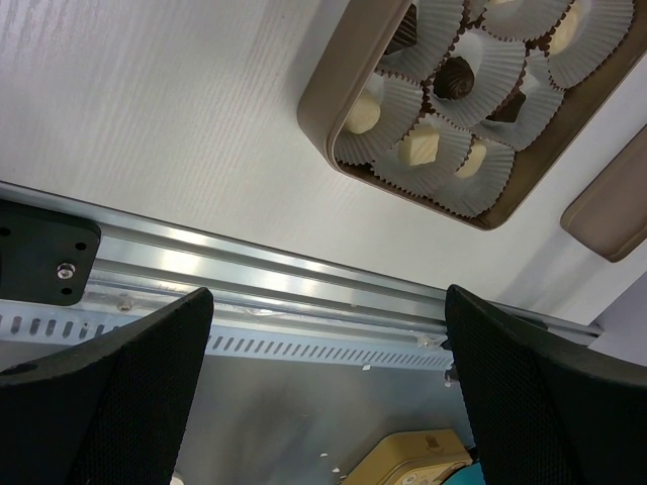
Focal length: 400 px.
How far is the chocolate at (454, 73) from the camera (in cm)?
27.3
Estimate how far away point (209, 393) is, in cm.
40.8
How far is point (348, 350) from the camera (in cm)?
45.0
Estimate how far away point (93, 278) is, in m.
0.281
